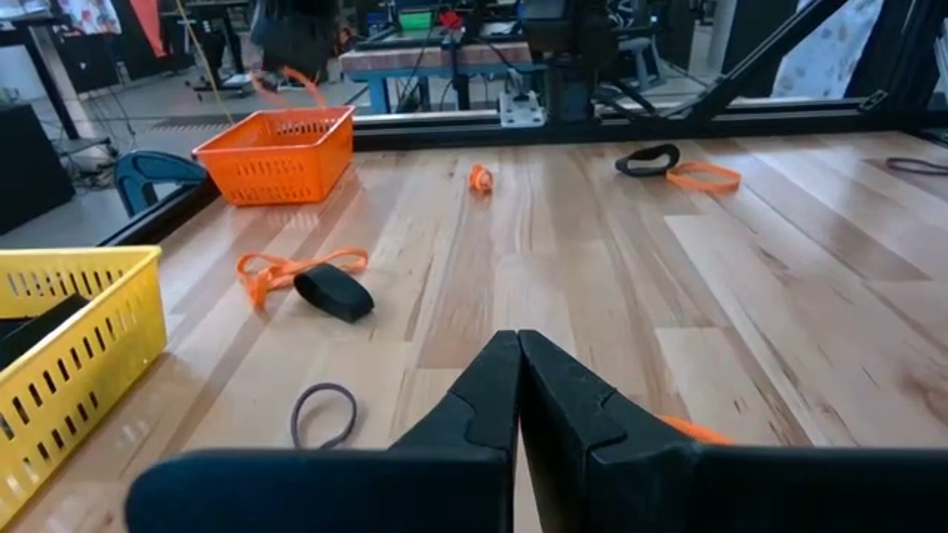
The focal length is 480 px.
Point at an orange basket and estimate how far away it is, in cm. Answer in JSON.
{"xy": [277, 157], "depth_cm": 40.9}
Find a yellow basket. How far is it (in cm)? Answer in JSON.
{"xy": [64, 384], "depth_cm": 19.7}
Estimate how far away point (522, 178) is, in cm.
46.9
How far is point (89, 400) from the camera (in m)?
0.213
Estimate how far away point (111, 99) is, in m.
4.491
